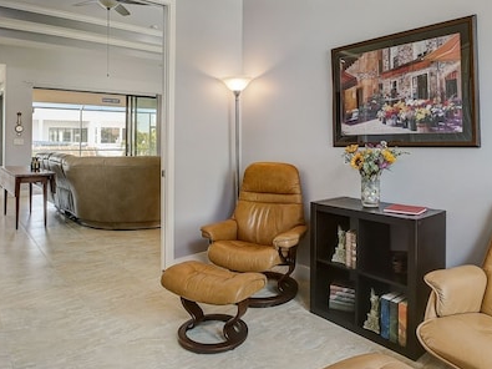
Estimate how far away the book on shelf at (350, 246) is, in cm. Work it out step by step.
Endpoints: (351, 230), (350, 267)
Physical span ≈ 25.5 cm
Apparent span = √((351 - 350)² + (267 - 230)²) = 37 px
Focal length ≈ 380 px
Depth = focal length × physical span / apparent span = 380 × 25.5 / 37 = 261.9 cm
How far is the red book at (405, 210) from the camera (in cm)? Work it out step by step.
Endpoints: (384, 208), (426, 211)
Physical span ≈ 27.2 cm
Apparent span = √((426 - 384)² + (211 - 208)²) = 42 px
Depth = focal length × physical span / apparent span = 380 × 27.2 / 42 = 246.1 cm
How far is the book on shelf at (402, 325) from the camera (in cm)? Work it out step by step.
Endpoints: (402, 297), (401, 346)
Physical span ≈ 28.0 cm
Apparent span = √((402 - 401)² + (346 - 297)²) = 49 px
Depth = focal length × physical span / apparent span = 380 × 28.0 / 49 = 217.1 cm
